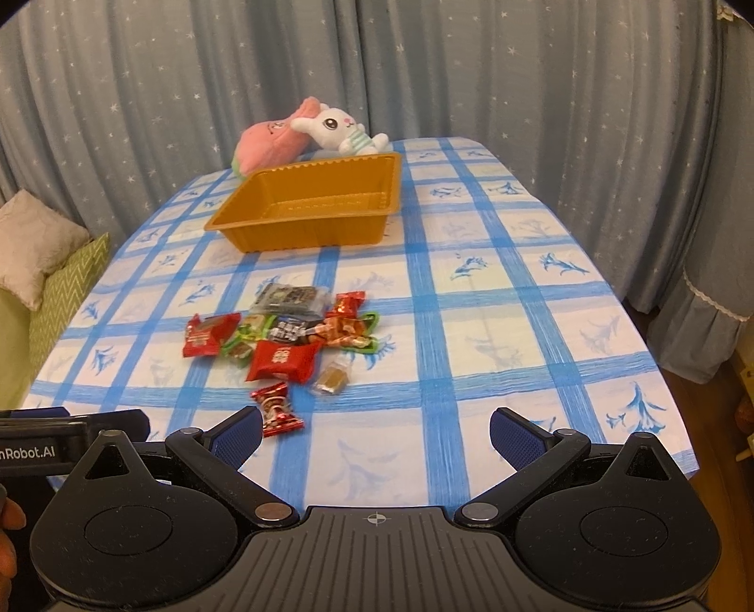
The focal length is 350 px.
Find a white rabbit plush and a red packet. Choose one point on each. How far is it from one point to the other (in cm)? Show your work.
White rabbit plush: pixel (333, 128), depth ≈ 60.9 cm
Red packet: pixel (289, 362), depth ≈ 29.4 cm
Gap in the image plane ≈ 41.5 cm
Depth gap = 60.9 − 29.4 = 31.5 cm
Straight-line distance = √(gap in the image plane² + depth gap²) = √(41.5² + 31.5²) = 52.1 cm
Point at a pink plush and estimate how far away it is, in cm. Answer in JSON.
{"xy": [271, 143], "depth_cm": 64.1}
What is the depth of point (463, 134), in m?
0.87
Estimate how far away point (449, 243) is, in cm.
44.5
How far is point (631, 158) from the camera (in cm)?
81.2
